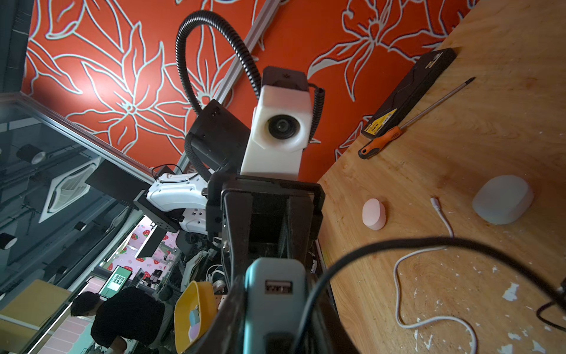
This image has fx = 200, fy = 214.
What width must the gripper clear to close on the pink case near (373, 213), in inches? Answer in JSON. Answer: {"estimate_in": 1.7}
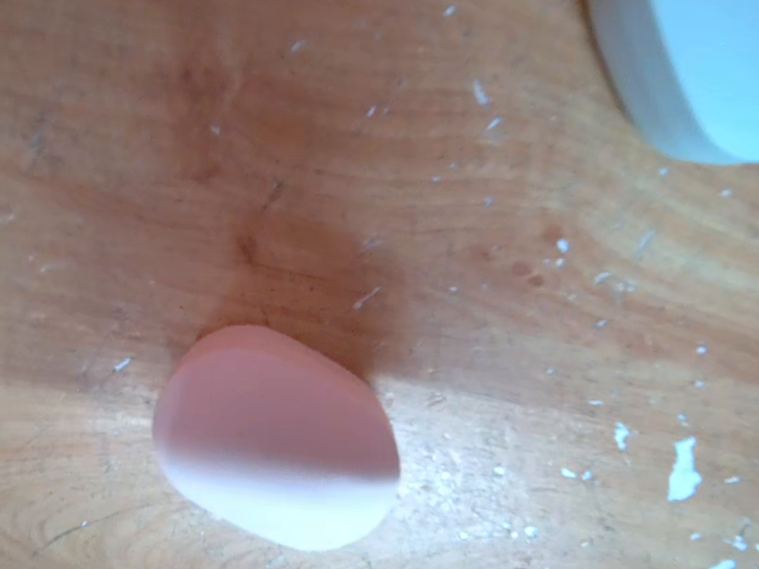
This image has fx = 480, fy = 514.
What width must the gripper clear to close on the pink oval headset case, in inches? Answer in JSON. Answer: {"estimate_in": 2.4}
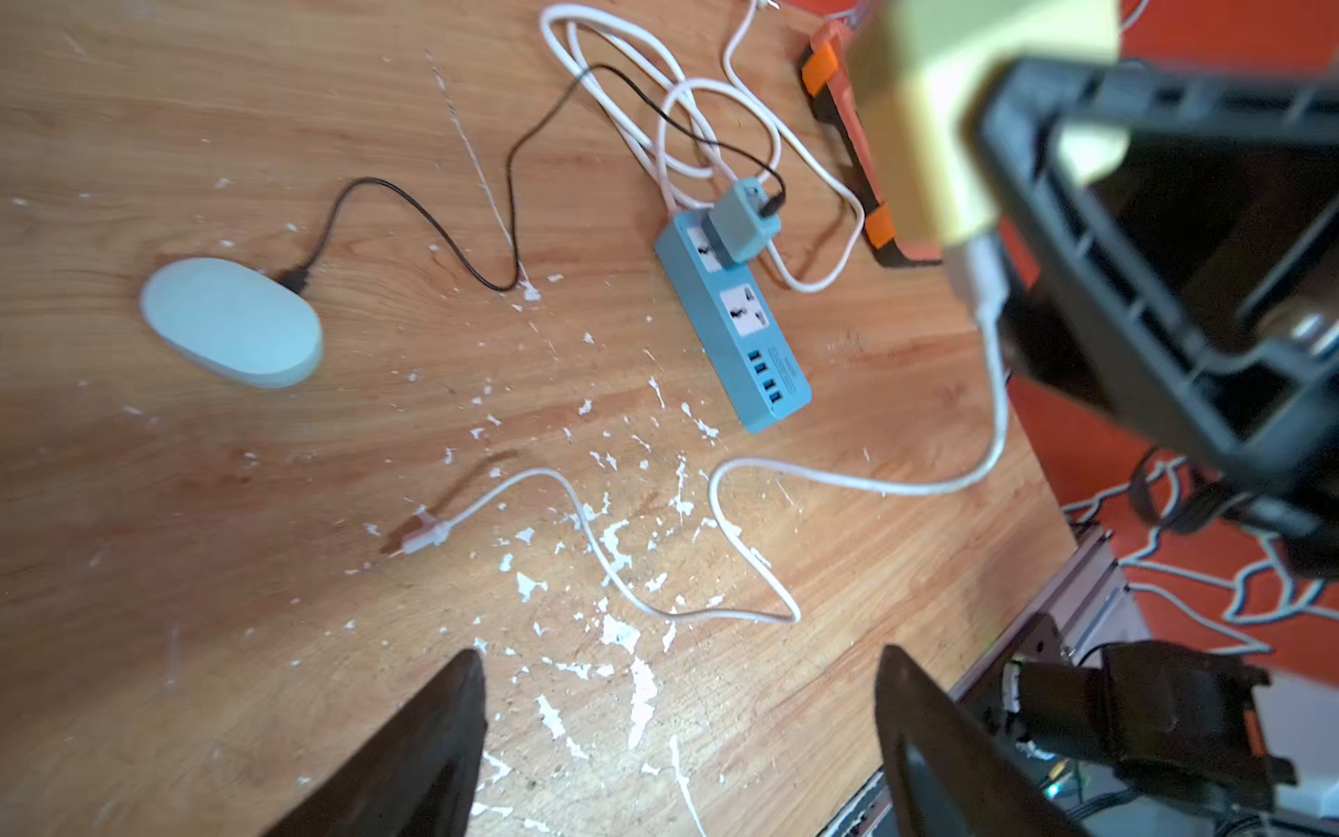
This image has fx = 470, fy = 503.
What width must the gripper clear to close on the bluetooth headset case, in inches? Answer in JSON. Answer: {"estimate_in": 1.7}
